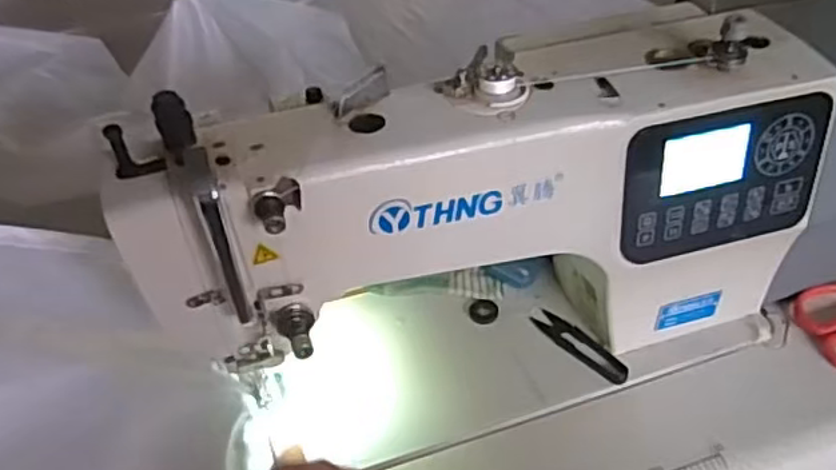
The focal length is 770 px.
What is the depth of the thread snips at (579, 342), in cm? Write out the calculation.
Opposite edges: (533, 315), (626, 383)
Real size ≈ 9.4 cm
Size in the image = √((626 - 533)² + (383 - 315)²) = 115 px
Distance = focal length · real size / size in the image = 770 · 9.4 / 115 = 62.9 cm
